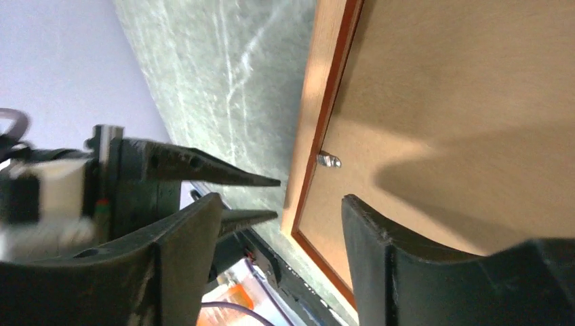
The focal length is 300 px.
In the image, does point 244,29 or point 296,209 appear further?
point 296,209

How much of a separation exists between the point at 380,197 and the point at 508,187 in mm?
63

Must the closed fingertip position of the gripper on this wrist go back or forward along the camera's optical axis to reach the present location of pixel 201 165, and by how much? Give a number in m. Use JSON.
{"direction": "forward", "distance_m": 0.034}

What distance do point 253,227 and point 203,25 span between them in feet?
0.923

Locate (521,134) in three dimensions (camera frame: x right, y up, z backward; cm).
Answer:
(7.5, 0.9, -9.5)

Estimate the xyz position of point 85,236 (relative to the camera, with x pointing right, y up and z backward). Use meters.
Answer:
(-0.097, -0.035, -0.137)

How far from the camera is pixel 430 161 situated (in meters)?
0.125

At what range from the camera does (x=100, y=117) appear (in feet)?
1.768

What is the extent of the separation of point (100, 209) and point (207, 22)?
17.0cm

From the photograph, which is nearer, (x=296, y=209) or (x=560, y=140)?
(x=560, y=140)

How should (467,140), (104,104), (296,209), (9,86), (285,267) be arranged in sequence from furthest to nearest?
(104,104), (9,86), (285,267), (296,209), (467,140)

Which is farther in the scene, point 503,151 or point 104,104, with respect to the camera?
point 104,104

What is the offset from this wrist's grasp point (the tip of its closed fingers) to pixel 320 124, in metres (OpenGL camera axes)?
(0.021, 0.039, -0.013)

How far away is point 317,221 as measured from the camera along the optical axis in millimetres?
229

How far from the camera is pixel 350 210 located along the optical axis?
0.123 m

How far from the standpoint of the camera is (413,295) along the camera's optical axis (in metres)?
0.061

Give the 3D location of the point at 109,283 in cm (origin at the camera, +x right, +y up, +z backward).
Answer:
(-3.7, -2.4, -5.8)

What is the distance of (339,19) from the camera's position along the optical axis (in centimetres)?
12.3

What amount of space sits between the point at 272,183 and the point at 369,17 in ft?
0.462

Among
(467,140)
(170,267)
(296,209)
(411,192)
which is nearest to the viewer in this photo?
(170,267)

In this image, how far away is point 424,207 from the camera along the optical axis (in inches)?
5.50

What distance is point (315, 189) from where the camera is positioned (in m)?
0.207

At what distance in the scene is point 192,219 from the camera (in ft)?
0.345

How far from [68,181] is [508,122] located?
16.8 centimetres

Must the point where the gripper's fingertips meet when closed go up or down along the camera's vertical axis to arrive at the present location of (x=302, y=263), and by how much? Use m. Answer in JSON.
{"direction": "down", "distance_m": 0.097}

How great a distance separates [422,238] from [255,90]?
17.7cm

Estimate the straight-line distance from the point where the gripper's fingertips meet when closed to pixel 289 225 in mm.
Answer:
114
